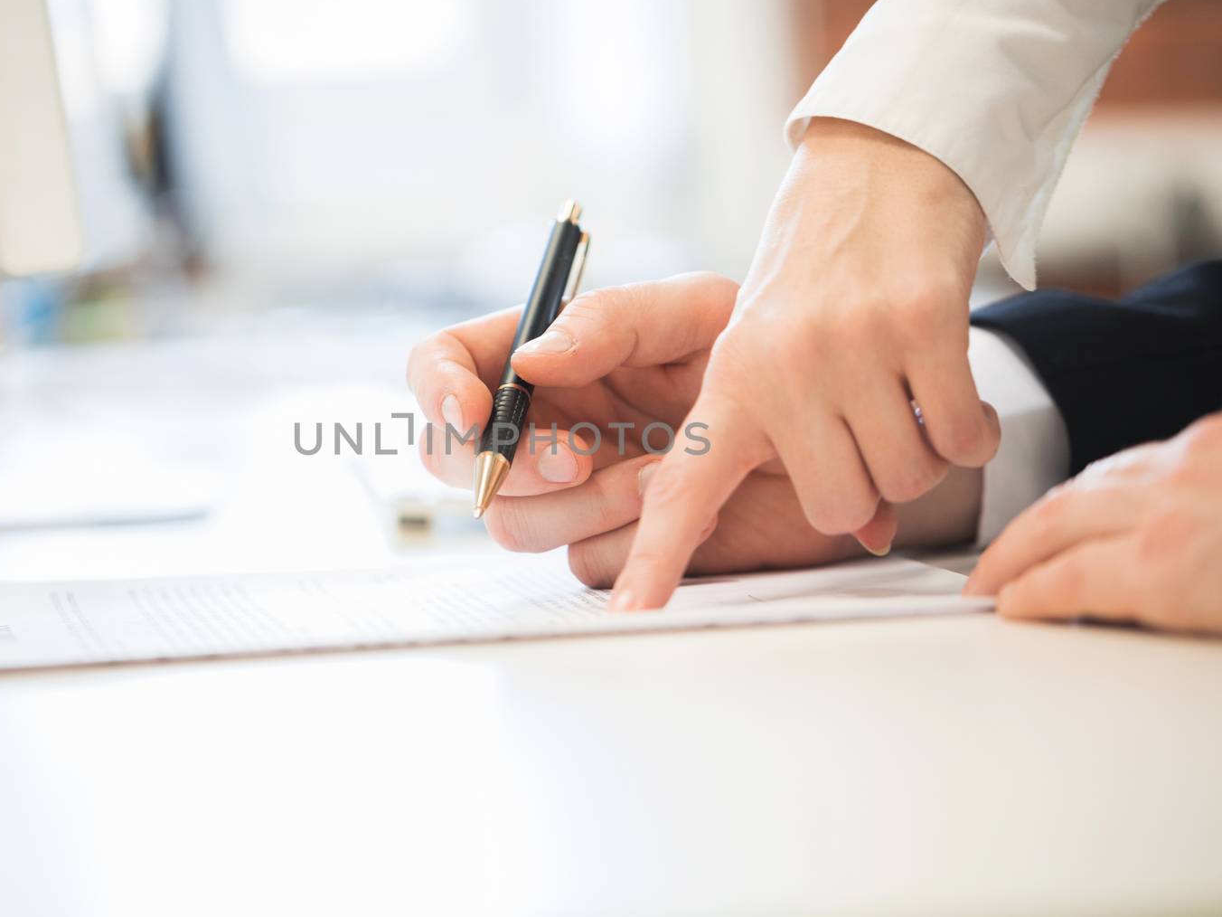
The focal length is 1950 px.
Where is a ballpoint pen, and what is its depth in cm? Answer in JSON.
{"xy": [530, 327], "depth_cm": 63.6}
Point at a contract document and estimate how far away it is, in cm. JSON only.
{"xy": [358, 609], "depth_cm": 57.7}
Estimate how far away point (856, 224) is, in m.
0.568
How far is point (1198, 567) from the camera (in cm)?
50.2
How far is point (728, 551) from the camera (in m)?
0.631
